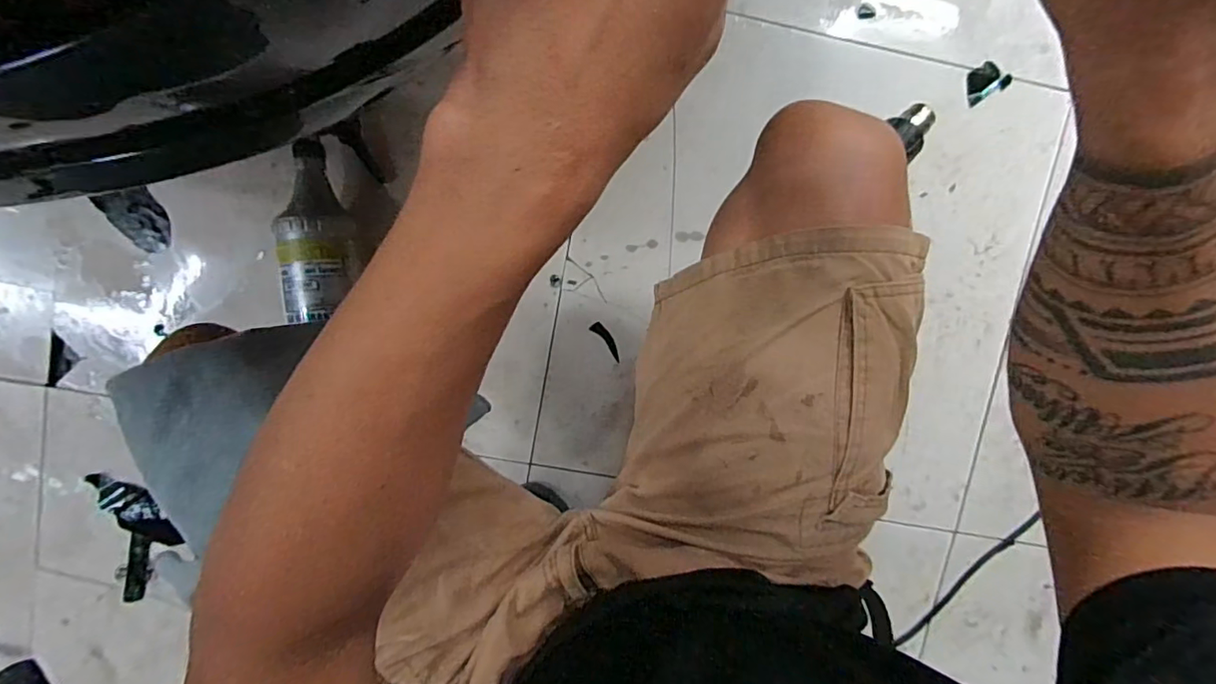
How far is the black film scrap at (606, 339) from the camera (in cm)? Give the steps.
Edge pixels: (589, 326), (620, 362)
Physical size ≈ 6.2 cm
Apparent size = √((620 − 589)² + (362 − 326)²) = 48 px
Focal length ≈ 530 px
Distance from the camera = focal length × physical size / apparent size = 530 × 6.2 / 48 = 68.5 cm
